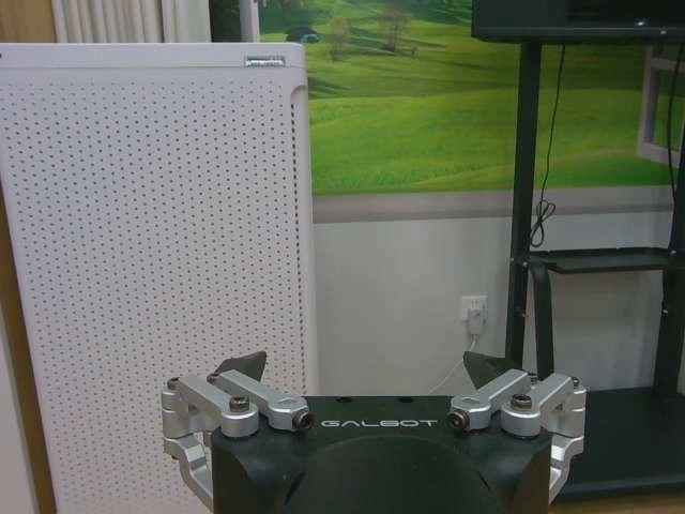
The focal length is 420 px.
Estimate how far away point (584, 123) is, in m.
1.305
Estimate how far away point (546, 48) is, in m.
1.241
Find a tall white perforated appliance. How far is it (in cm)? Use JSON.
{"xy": [150, 268], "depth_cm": 78.7}
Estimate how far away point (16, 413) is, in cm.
85.2
